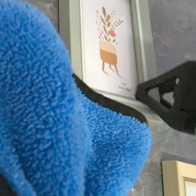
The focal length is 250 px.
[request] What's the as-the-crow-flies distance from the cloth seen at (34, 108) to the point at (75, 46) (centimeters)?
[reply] about 22.1 centimeters
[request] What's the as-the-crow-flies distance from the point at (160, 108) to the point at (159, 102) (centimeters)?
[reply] about 1.2 centimeters
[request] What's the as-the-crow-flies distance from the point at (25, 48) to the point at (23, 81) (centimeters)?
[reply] about 1.0 centimeters
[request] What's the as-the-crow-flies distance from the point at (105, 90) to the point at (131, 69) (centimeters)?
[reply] about 6.3 centimeters
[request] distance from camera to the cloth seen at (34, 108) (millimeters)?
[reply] about 70 millimeters
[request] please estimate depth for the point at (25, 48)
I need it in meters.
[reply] about 0.073 meters
